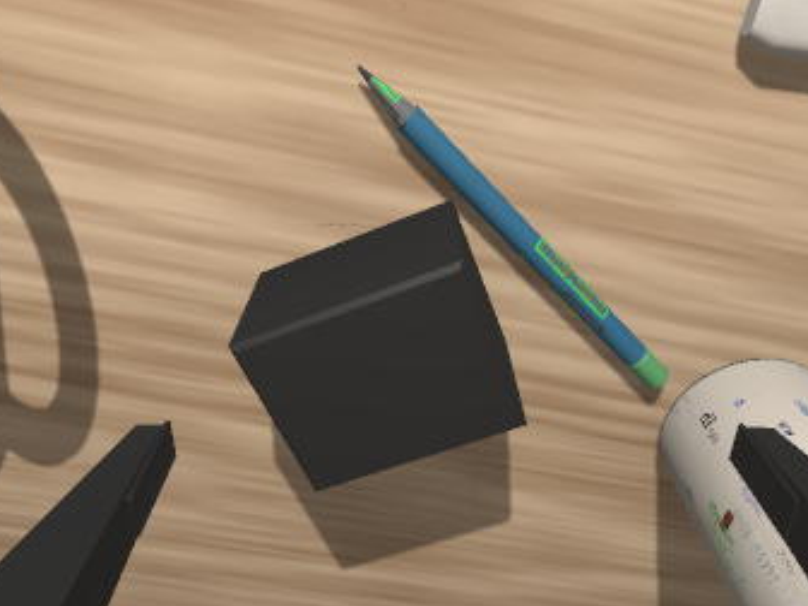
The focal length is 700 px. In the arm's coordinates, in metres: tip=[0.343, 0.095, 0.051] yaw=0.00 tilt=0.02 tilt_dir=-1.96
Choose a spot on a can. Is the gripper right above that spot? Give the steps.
Can: pixel (777, 587)
Where the gripper would land: (442, 318)
Gap right in the image ≈ 0.074 m
Gap up in the image ≈ -0.050 m
Image right, in the arm's axes = (cos(yaw), sin(yaw)) = (cos(0.00), sin(0.00)) = (1.000, 0.000)
Image up, in the arm's axes = (-sin(yaw), cos(yaw)) = (0.000, 1.000)
Move = gap right * image right + gap up * image up = 0.074 * (1.000, 0.000) + (-0.050) * (0.000, 1.000) = (0.074, -0.050) m
Goal = tip + move = (0.343, 0.095) + (0.074, -0.050) = (0.417, 0.045) m
Distance to move = sqrt(0.074^2 + (-0.050)^2) = 0.089 m
Lined up (within 0.02 m)? 0.089 >= 0.02, so no
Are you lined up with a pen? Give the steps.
Pen: pixel (518, 232)
Where the gripper would land: (442, 318)
Gap right in the image ≈ 0.021 m
Gap up in the image ≈ 0.007 m
Image right, in the arm's axes = (cos(yaw), sin(yaw)) = (cos(0.00), sin(0.00)) = (1.000, 0.000)
Image up, in the arm's axes = (-sin(yaw), cos(yaw)) = (0.000, 1.000)
Move = gap right * image right + gap up * image up = 0.021 * (1.000, 0.000) + 0.007 * (0.000, 1.000) = (0.021, 0.007) m
Goal = tip + move = (0.343, 0.095) + (0.021, 0.007) = (0.364, 0.102) m
Distance to move = sqrt(0.021^2 + 0.007^2) = 0.022 m
Lined up (within 0.02 m)? 0.022 >= 0.02, so no
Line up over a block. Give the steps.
Block: pixel (378, 349)
Where the gripper would land: (442, 318)
Gap right in the image ≈ -0.015 m
Gap up in the image ≈ -0.008 m
Image right, in the arm's axes = (cos(yaw), sin(yaw)) = (cos(0.00), sin(0.00)) = (1.000, 0.000)
Image up, in the arm's axes = (-sin(yaw), cos(yaw)) = (0.000, 1.000)
Move = gap right * image right + gap up * image up = -0.015 * (1.000, 0.000) + (-0.008) * (0.000, 1.000) = (-0.015, -0.008) m
Goal = tip + move = (0.343, 0.095) + (-0.015, -0.008) = (0.328, 0.087) m
Distance to move = sqrt((-0.015)^2 + (-0.008)^2) = 0.017 m
Lined up to begin with (within 0.02 m)? 0.017 < 0.02, so yes
